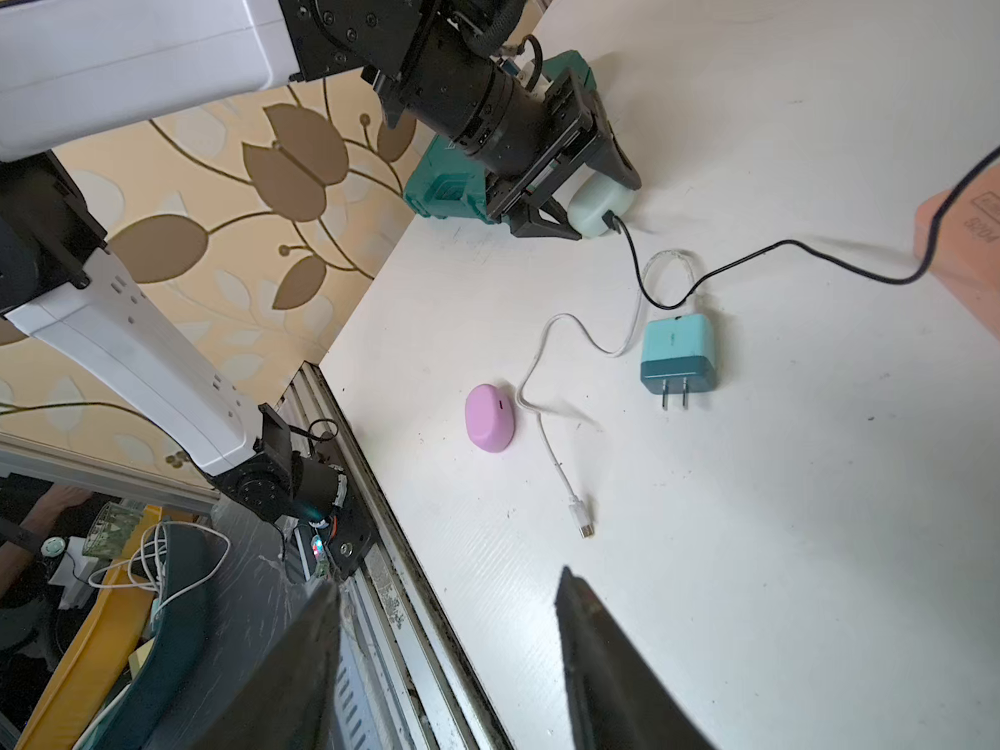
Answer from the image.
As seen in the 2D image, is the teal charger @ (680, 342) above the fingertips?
Yes.
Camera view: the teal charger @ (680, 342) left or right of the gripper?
Right, no doubt.
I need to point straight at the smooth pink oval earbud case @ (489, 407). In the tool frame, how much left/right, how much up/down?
In the gripper's own frame, pointing the fingers straight at the smooth pink oval earbud case @ (489, 407) calls for a shift of 3.9 cm to the right and 10.8 cm down.
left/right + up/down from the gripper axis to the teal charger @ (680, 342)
To center the teal charger @ (680, 342) on the tool axis, the gripper moves 15.5 cm to the right and 2.2 cm down.
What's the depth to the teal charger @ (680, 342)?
Depth: 27.8 cm.
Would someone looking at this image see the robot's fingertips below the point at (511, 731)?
No.
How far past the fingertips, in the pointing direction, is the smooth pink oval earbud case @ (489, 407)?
The smooth pink oval earbud case @ (489, 407) is 25.6 cm ahead.
